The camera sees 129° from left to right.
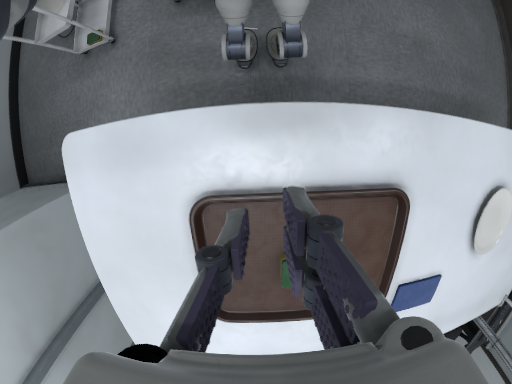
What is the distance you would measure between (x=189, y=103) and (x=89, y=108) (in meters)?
0.655

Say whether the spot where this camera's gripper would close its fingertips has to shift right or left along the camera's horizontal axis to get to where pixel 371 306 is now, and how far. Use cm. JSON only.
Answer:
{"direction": "right", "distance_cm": 2.2}

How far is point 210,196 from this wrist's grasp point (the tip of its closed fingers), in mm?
249

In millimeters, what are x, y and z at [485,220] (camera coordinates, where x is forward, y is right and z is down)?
(386, 616, 77)

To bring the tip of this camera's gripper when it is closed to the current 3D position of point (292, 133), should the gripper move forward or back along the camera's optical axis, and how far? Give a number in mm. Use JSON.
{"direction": "forward", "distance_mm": 222}

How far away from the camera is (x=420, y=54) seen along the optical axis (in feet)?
2.938

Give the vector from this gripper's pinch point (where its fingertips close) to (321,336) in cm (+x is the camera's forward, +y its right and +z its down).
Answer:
(-5.1, 2.0, 3.5)

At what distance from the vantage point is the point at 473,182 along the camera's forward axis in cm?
36.3

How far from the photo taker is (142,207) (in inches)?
15.54

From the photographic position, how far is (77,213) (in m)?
0.405

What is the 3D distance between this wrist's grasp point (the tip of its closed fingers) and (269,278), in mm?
340

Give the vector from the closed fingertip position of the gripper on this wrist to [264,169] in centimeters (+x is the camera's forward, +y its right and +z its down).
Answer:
(24.1, 0.8, -6.0)

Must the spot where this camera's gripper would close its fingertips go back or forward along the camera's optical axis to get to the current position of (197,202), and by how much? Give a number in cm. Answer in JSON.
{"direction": "forward", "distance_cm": 23.8}

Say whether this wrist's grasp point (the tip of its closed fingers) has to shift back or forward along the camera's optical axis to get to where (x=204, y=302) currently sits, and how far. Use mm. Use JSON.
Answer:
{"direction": "back", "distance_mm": 60}

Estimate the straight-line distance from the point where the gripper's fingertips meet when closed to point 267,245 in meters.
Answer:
0.291

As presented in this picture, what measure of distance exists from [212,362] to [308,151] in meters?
0.350

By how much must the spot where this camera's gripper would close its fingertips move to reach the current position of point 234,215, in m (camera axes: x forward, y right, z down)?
(0.003, -0.019, -0.010)

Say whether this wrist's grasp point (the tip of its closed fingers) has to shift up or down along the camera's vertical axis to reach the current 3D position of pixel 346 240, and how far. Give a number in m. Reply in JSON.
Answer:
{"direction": "down", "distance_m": 0.068}

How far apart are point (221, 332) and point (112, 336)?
1.090m

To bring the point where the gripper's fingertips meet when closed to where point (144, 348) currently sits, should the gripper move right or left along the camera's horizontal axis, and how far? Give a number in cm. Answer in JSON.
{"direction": "left", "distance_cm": 3.5}
